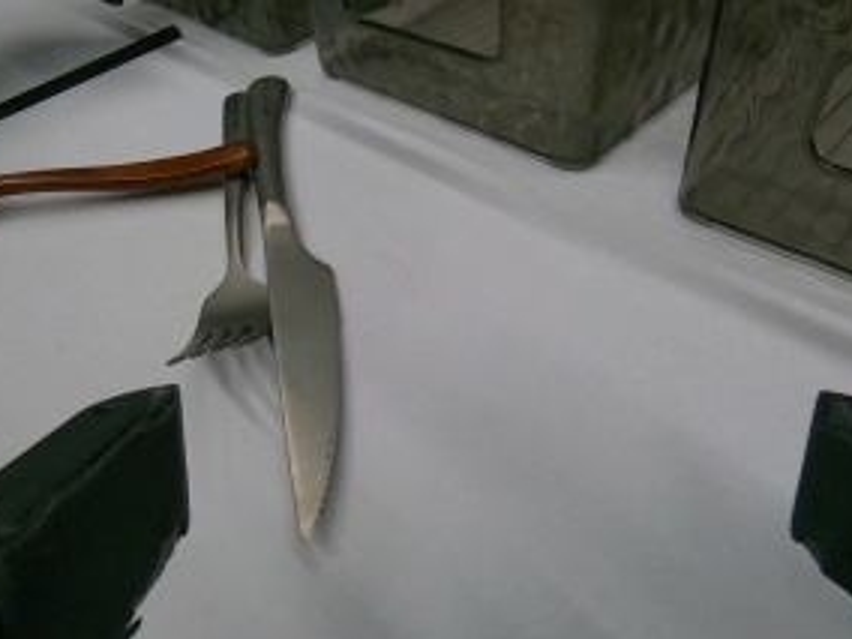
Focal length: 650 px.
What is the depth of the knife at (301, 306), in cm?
19.7
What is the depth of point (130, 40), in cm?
35.7
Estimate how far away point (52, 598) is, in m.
0.061
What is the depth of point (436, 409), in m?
0.170
